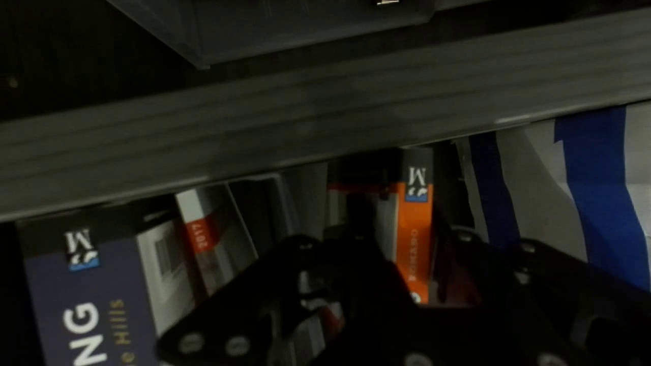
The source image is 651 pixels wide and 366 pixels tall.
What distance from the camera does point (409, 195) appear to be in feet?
0.44

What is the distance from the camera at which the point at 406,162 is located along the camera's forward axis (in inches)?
5.21

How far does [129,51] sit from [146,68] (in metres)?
0.03

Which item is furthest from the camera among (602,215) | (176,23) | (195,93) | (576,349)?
(176,23)

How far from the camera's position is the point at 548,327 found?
0.259 ft

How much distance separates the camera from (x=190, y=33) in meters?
0.41

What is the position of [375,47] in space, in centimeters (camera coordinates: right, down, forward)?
(6.3, -17.1, 47.1)

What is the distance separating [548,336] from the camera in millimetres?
76

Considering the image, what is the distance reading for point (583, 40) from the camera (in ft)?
0.35

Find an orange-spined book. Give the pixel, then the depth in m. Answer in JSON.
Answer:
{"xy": [416, 229], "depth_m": 0.138}

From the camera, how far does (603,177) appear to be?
251mm

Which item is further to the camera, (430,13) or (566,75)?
(430,13)

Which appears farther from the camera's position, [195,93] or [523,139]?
[523,139]

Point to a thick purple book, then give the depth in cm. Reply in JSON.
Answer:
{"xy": [91, 300], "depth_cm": 12.7}

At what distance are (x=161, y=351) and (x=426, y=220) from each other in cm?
9.7

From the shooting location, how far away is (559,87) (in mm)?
107

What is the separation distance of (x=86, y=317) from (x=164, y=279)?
29mm

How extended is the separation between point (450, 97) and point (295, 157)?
0.153 ft

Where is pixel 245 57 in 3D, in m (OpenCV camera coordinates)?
(-0.099, -0.154, 0.459)
